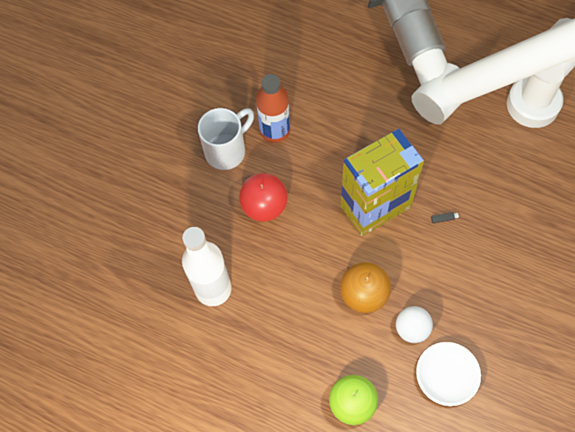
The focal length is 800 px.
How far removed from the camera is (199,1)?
153.8 cm

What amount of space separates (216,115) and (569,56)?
22.39 inches

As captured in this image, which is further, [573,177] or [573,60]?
[573,177]

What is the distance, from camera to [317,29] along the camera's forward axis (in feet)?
4.937

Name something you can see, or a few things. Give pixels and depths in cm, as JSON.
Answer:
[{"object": "mug", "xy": [222, 133], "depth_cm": 141.6}, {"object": "bottle", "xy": [205, 268], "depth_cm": 115.9}, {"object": "ball", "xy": [414, 324], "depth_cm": 122.2}, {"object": "plug", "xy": [444, 217], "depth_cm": 134.0}]

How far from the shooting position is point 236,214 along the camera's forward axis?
4.472 ft

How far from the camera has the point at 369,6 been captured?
138.0 cm

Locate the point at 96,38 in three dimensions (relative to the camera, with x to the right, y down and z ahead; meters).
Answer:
(-0.361, -0.336, 1.513)

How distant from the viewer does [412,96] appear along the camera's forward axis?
1.339 meters

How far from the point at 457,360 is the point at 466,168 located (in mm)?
338

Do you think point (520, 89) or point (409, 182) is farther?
point (520, 89)

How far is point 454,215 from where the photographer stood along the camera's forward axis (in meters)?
1.344

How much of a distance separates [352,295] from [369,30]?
1.776ft

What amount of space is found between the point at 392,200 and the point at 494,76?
24.6 cm

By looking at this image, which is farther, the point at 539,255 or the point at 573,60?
the point at 539,255

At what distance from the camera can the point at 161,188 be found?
54.58 inches

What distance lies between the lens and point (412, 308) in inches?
48.88

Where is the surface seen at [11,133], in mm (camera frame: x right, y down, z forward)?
(-496, -148, 1438)
